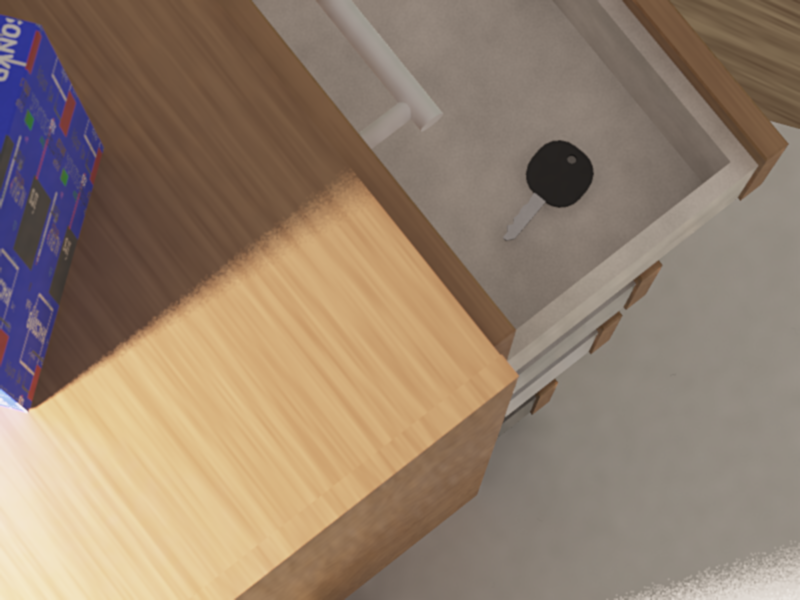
Quick check: how far is the key at <553, 181> from pixel <295, 180>?
The distance is about 210 mm.
Camera distance of the key at <553, 181>?
1083 mm or so.
Tell me the distance between the camera and pixel <219, 236>.
I'd estimate 897 mm.
In this picture, how far from the camera is pixel <521, 299>?
I'd say 1077 mm.
hey which is further back, pixel <295, 180> or pixel <607, 337>
Pixel <607, 337> is the farther one.
Could you work out the distance between pixel <607, 337> and pixel <521, 299>?
Around 170 mm.
What distance separates pixel <54, 263> from pixel <567, 360>?
It comes to 412 mm.
